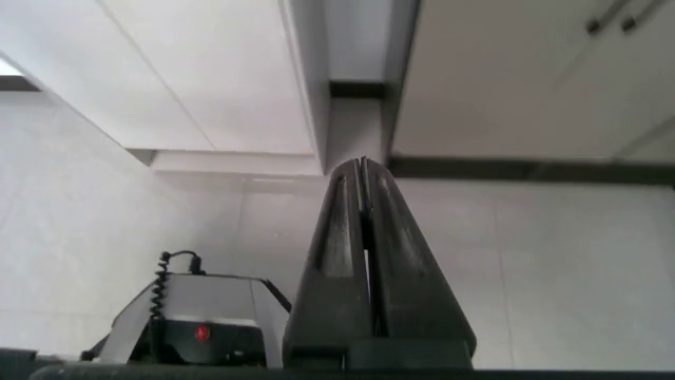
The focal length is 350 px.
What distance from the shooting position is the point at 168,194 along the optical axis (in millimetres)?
953

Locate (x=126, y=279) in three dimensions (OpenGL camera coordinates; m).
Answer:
(-0.558, -0.242, -0.918)

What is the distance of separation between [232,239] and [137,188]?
304 mm

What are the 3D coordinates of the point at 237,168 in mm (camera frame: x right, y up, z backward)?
(-272, 54, -957)

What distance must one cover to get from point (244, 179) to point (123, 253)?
37.6 cm

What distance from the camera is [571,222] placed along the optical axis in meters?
0.924

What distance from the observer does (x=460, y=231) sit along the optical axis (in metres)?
0.927

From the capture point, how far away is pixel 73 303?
0.908m

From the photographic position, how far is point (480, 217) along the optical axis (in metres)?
0.931

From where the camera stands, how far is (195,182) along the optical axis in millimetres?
958

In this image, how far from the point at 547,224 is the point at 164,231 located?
3.371 feet

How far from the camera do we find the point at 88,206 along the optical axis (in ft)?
3.120

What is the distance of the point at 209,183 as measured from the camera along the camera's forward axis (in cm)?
95.7

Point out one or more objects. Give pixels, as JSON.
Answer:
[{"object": "darker cabinet", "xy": [527, 84]}, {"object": "white cabinet", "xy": [212, 74]}, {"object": "coiled cord", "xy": [158, 299]}]

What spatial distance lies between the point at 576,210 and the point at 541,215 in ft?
0.308
